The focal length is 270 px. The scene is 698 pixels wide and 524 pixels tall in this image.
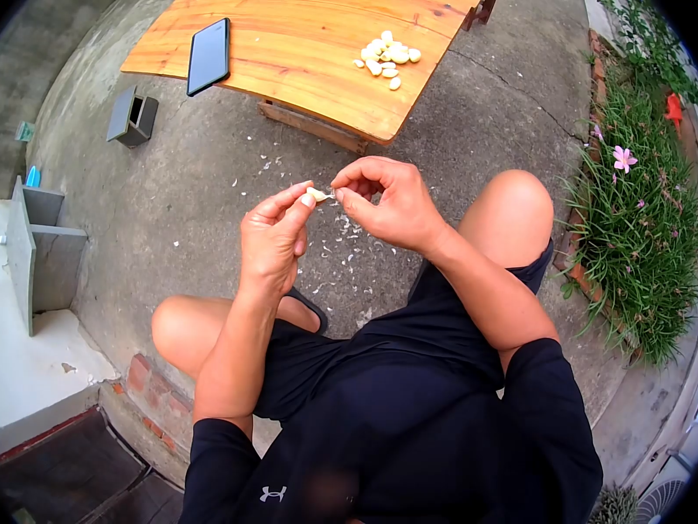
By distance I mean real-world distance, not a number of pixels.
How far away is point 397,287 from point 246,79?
2.190ft

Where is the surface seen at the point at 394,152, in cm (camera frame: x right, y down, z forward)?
(14.4, -34.4, 78.5)

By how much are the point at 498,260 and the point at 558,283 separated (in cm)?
66.9

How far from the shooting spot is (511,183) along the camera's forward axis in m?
0.32

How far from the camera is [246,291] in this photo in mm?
293

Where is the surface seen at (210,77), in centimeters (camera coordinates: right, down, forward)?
(-19.9, -27.3, 28.5)

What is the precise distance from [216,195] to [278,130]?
1.018ft

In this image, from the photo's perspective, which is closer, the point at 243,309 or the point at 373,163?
the point at 373,163

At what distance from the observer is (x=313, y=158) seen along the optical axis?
31.53 inches

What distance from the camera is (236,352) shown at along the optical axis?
30.5 cm

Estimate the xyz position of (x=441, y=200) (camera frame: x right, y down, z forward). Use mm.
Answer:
(283, -187, 772)

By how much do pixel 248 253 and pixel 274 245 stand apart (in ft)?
0.11

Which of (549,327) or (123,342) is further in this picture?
(123,342)

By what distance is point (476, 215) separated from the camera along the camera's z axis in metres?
0.37

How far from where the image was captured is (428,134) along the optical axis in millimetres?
762

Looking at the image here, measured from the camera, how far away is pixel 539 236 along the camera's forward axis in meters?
0.32

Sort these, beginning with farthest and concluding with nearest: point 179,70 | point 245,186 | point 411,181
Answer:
point 245,186, point 179,70, point 411,181

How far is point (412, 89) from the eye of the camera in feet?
0.88

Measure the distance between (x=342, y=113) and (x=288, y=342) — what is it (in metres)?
0.37

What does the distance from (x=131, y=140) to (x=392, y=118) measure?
3.855 feet

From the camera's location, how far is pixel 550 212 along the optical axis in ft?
1.02

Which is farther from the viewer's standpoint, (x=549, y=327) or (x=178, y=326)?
(x=178, y=326)

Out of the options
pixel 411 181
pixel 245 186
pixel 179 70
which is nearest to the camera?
pixel 411 181
